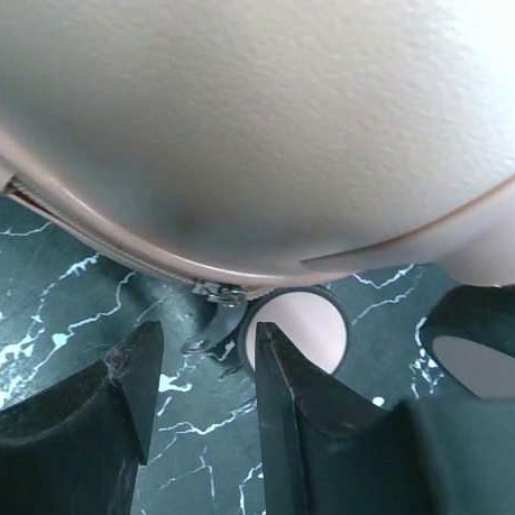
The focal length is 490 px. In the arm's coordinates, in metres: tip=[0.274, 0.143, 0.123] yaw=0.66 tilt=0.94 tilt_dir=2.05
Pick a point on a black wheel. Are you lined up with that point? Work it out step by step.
Black wheel: at (304, 309)
Where the gripper would land if lowered straight down: (162, 317)
Offset right in the picture ≈ 0.055 m
Offset up in the picture ≈ 0.005 m
Picture right, in the arm's axes = (cos(yaw), sin(yaw)) = (cos(0.66), sin(0.66)) = (0.790, 0.613)
Picture up, in the arm's axes = (-sin(yaw), cos(yaw)) = (-0.613, 0.790)
Move = offset right · picture right + offset up · picture up = 0.055 · (0.790, 0.613) + 0.005 · (-0.613, 0.790) = (0.040, 0.038) m
Target = tip + move = (0.274, 0.143) + (0.040, 0.038) = (0.314, 0.181) m
Distance to move = √(0.040² + 0.038²) = 0.055 m
Lined up (within 0.02 m)? 0.055 ≥ 0.02, so no
